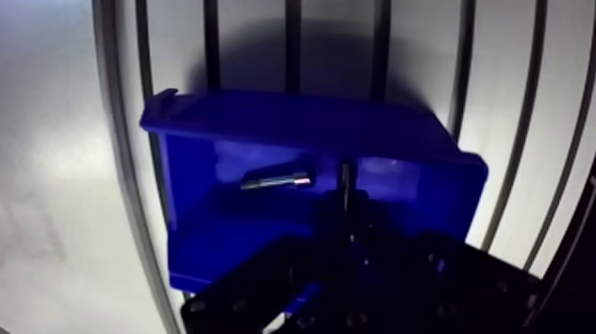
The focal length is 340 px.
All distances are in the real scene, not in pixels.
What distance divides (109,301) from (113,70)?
258 mm

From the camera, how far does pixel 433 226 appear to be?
16.8 cm

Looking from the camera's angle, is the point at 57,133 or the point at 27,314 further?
the point at 27,314

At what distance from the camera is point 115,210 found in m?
0.257

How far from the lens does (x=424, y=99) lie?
18.5 cm

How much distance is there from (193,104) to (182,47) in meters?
0.053

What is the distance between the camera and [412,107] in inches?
7.37

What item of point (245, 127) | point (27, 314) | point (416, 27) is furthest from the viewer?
point (27, 314)

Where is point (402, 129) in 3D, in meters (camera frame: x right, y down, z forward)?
(0.054, -0.019, 0.151)

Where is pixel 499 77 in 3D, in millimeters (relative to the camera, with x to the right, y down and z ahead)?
(128, -55, 168)

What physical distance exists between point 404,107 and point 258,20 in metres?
0.098

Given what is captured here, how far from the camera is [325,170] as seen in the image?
0.213 metres

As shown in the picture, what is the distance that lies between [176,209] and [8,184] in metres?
0.238

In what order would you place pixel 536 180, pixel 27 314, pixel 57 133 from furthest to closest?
pixel 27 314, pixel 57 133, pixel 536 180

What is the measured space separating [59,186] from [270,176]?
7.84 inches

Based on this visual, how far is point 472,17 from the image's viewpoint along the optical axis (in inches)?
6.29

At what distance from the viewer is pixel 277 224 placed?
218mm

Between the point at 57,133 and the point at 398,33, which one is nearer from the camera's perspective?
the point at 398,33

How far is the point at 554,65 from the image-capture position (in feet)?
0.510

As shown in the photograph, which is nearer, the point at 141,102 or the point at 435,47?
the point at 435,47

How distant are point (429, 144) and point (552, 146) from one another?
126 millimetres

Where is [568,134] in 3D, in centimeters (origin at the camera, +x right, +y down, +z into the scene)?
(19.2, -2.4, 17.1)

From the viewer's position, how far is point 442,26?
164mm
